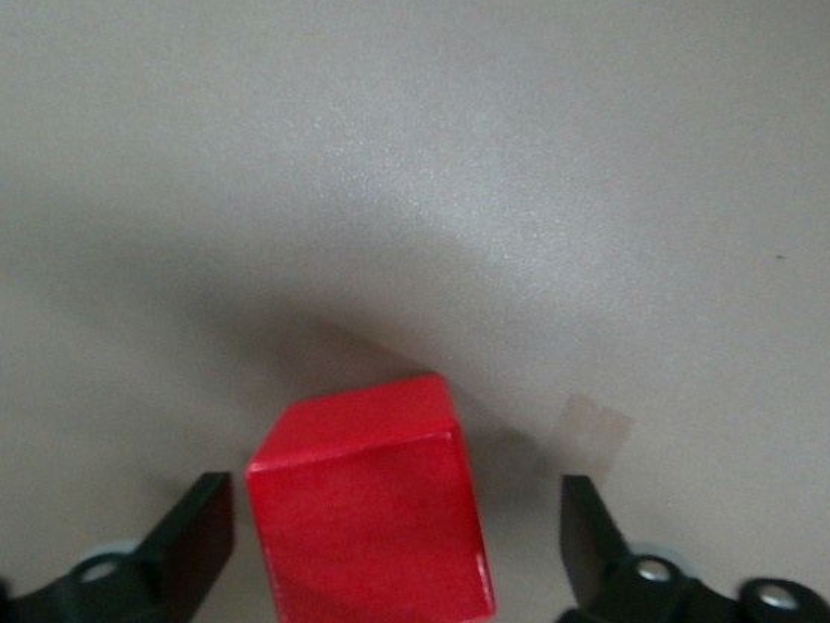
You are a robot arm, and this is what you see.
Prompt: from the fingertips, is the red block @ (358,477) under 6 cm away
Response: yes

